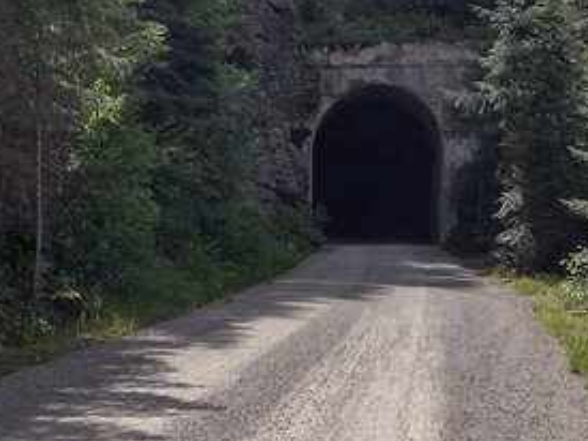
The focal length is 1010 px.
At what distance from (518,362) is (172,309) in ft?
25.9

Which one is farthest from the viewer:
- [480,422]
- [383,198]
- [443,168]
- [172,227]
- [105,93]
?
[383,198]

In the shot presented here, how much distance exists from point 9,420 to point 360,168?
143ft

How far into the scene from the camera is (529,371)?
483 inches

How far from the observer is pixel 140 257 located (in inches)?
790

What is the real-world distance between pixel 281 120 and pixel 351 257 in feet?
23.0

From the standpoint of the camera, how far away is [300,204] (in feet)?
123

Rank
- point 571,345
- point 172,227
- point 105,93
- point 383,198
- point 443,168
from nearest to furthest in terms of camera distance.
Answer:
point 571,345 → point 105,93 → point 172,227 → point 443,168 → point 383,198

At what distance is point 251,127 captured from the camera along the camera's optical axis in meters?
32.3

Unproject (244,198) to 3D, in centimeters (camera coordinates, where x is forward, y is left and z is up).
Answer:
(2986, 147, 69)

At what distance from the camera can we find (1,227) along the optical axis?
17.5 meters

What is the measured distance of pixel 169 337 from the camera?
1539 cm

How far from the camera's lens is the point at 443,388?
11.0 meters

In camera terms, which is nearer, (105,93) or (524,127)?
(105,93)

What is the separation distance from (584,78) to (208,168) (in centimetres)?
992

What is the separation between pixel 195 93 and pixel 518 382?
15171 mm

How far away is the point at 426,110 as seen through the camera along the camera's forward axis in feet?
126

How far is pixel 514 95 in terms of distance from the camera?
26880 mm

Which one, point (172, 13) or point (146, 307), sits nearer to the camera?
point (146, 307)

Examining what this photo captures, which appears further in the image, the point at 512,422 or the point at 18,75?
the point at 18,75

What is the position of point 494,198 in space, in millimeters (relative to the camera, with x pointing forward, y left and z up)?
(33708, -6602, 777)

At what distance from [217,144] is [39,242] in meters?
9.58

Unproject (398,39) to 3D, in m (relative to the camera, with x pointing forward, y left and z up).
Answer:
(38.47, -3.97, 6.91)
